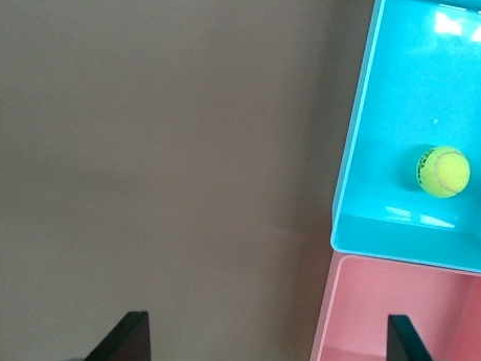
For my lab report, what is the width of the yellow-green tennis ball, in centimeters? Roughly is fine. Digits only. 6
